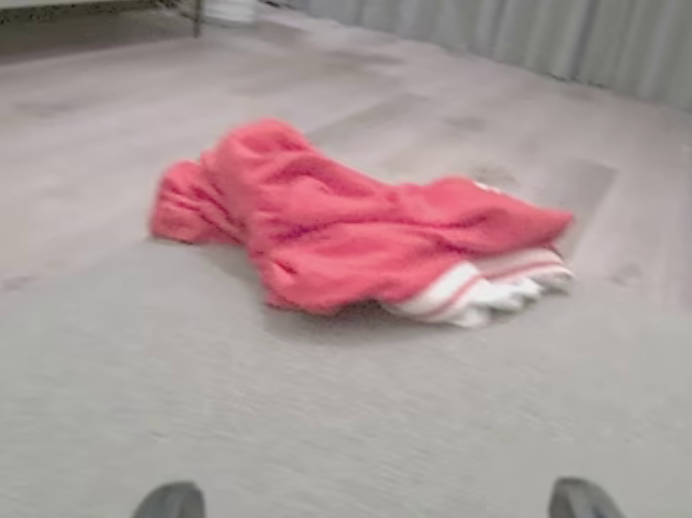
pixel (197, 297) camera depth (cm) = 42.6
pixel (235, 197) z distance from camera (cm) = 46.7
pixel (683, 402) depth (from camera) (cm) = 37.0
